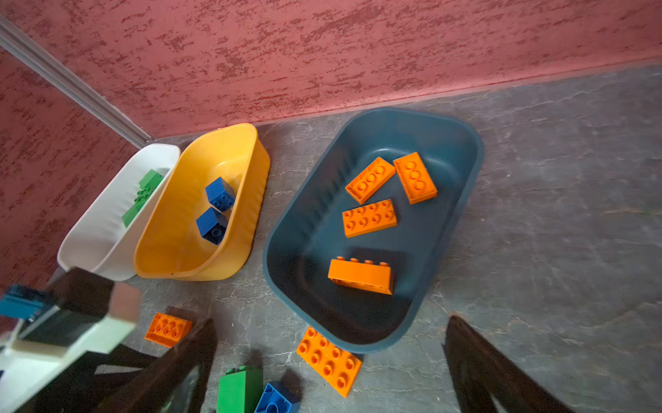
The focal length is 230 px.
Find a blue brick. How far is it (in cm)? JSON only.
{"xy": [219, 190], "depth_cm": 37.8}
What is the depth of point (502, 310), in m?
0.211
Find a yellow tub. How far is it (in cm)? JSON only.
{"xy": [228, 154], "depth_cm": 44.8}
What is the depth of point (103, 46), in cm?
45.6
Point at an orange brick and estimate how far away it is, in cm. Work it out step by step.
Position in the image: (334, 363)
Endpoints: (299, 343), (354, 380)
Apparent span = sqrt((354 - 299)^2 + (380 - 343)^2) = 66 px
True span: about 6.2 cm
Depth = focal length * true span / apparent span = 230 * 6.2 / 66 = 21.6 cm
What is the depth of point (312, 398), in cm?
22.9
